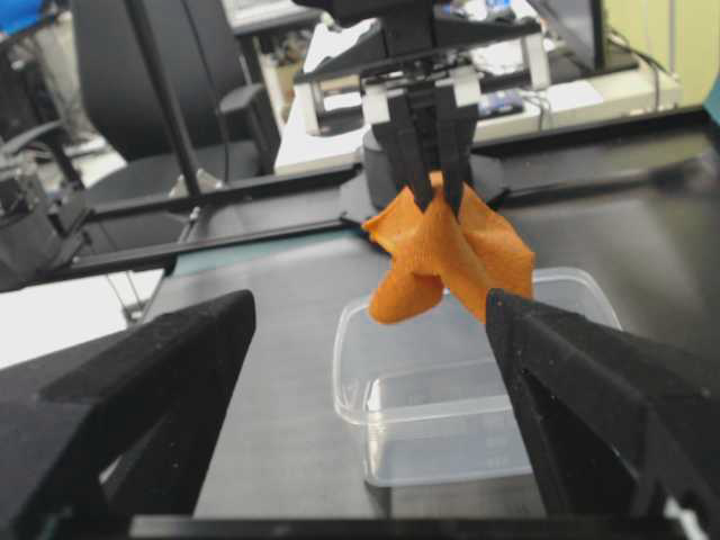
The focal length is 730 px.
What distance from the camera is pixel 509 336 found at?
0.139 meters

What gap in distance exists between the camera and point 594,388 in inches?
3.84

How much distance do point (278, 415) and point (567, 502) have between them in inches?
16.99

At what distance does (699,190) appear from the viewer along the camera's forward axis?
0.709m

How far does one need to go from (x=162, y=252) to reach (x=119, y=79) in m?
0.955

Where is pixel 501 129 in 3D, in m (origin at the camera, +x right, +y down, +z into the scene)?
(0.209, -0.216, 1.047)

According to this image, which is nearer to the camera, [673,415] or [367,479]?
[673,415]

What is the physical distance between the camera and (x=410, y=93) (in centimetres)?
41.0

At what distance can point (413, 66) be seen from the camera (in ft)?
1.347

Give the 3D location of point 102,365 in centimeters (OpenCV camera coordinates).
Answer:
(-3.5, 1.2, 10.1)

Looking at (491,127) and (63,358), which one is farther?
(491,127)

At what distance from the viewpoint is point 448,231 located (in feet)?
1.252

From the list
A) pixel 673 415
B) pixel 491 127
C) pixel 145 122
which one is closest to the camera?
pixel 673 415

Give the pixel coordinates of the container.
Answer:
(473,394)

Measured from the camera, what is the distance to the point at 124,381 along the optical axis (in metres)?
0.095

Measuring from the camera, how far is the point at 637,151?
2.609 ft

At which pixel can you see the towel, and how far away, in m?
(450, 253), 0.377 m

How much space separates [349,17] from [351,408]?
0.214m

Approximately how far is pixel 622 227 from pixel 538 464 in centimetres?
59.3
